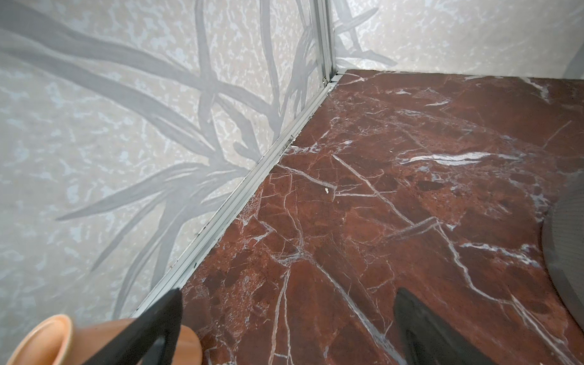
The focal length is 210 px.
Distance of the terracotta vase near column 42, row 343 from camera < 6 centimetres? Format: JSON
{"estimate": false}

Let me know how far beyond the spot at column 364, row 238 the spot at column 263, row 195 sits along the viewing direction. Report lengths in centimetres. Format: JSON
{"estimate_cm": 7.1}

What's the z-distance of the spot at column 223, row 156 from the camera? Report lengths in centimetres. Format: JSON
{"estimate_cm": 35.9}

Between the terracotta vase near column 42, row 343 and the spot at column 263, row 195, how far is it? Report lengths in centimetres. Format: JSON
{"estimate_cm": 22.7}

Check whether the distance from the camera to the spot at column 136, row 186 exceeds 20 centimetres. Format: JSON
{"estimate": true}

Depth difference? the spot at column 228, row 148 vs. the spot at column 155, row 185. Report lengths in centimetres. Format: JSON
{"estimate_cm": 8.0}

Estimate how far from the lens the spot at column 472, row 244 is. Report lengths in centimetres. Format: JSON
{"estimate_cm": 21.3}

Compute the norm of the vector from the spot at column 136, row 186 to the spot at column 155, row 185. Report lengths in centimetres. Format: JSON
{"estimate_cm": 2.2}

